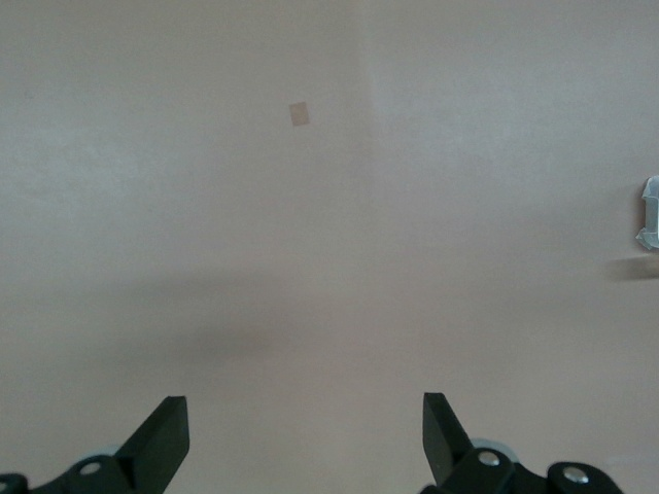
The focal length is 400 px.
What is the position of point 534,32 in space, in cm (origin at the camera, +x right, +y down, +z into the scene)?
(27.0, -29.3, 52.9)

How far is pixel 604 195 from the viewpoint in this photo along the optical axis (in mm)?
561

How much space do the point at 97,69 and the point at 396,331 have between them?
1.823ft

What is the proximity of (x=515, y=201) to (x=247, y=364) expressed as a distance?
457 mm

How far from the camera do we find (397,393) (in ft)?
1.98

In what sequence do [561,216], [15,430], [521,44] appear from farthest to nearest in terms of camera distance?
[15,430], [561,216], [521,44]

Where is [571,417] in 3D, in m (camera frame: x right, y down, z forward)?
(0.369, 0.256, 0.610)

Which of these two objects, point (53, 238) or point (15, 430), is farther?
point (15, 430)

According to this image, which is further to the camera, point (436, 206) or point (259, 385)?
point (259, 385)

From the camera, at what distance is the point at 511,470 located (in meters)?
0.10

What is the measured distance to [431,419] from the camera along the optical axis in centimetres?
14.0

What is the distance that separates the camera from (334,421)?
611mm

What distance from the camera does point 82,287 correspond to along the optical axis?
58.1 centimetres

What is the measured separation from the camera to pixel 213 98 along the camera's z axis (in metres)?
0.54

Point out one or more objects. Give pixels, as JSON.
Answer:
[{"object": "box", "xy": [650, 214]}]

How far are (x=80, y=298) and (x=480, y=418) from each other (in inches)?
24.71

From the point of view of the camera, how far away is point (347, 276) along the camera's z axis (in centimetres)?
57.8

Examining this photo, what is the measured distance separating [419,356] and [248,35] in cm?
51.2
